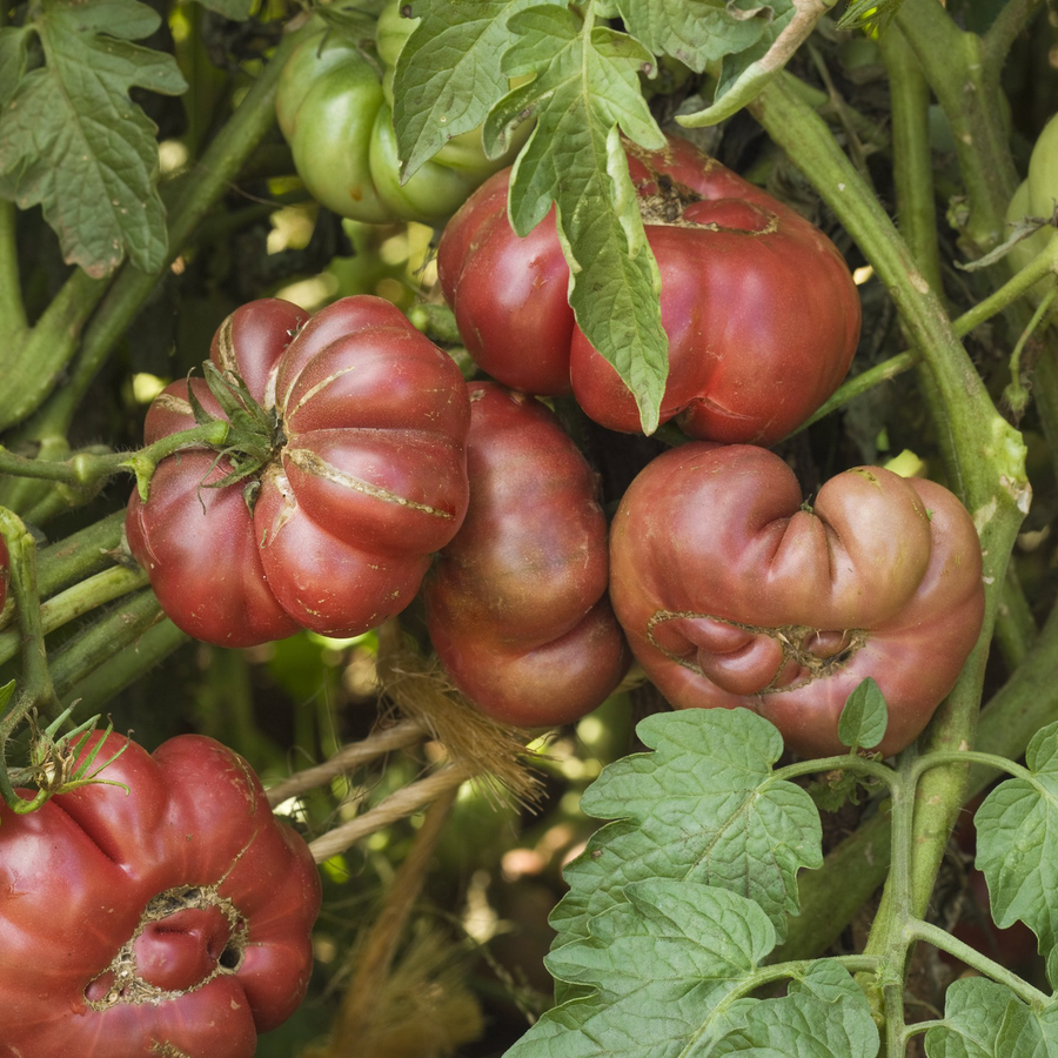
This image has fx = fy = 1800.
real length of the tomato at pixel (712, 305)	0.105 meters.
the green tomato at pixel (366, 141) span across	0.064 meters.
the green tomato at pixel (366, 141)–the tomato at pixel (712, 305) distance	0.138 meters.
